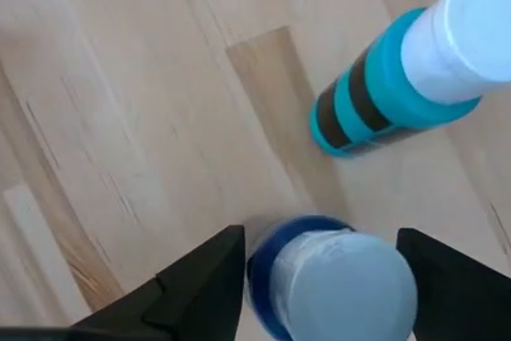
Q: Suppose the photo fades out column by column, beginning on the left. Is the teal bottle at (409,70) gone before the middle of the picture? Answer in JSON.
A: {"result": "no"}
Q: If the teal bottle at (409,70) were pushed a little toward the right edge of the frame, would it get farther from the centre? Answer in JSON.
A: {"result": "yes"}
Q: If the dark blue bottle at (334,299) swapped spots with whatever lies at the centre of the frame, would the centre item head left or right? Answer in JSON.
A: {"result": "right"}
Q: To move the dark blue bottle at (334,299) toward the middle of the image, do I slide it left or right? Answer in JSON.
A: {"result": "left"}
